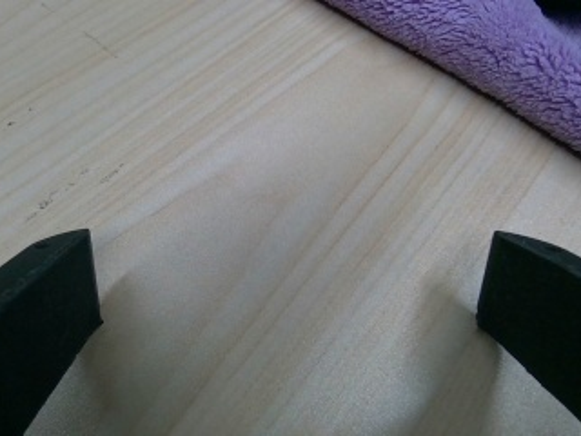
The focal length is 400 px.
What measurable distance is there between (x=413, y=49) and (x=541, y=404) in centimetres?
11.3

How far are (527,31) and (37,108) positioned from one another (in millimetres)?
155

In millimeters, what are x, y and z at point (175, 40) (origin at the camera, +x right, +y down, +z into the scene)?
(-42, -64, 138)

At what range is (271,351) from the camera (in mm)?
95

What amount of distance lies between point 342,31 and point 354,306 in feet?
0.332

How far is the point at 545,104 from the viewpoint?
0.412 feet

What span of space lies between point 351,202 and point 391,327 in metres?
0.036

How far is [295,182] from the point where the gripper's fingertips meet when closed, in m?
0.018

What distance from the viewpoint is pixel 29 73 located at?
127 millimetres

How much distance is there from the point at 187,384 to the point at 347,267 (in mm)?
49

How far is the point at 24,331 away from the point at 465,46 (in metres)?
0.141

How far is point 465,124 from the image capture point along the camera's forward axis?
131 mm

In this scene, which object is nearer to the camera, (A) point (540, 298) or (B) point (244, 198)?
(A) point (540, 298)

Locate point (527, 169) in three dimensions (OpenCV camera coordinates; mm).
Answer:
(71, -14, 125)

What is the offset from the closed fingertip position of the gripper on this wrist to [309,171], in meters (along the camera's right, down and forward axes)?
(0.007, -0.021, 0.004)

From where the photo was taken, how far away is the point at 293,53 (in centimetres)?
14.0

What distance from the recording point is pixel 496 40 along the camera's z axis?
0.415 ft

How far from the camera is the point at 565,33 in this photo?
0.133m

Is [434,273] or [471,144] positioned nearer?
[434,273]

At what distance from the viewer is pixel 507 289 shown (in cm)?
8.1

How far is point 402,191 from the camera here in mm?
118

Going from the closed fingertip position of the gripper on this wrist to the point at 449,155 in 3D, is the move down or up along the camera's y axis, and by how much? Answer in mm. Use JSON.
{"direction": "up", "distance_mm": 27}

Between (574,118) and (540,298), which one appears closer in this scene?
(540,298)

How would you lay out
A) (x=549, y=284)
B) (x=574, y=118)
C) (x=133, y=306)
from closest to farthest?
(x=549, y=284) < (x=133, y=306) < (x=574, y=118)

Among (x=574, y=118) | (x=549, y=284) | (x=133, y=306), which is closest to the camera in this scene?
(x=549, y=284)

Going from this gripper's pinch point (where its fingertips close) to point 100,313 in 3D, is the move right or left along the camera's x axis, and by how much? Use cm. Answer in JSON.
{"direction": "left", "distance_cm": 4.6}

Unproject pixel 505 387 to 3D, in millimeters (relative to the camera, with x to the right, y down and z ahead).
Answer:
(50, 40, 96)
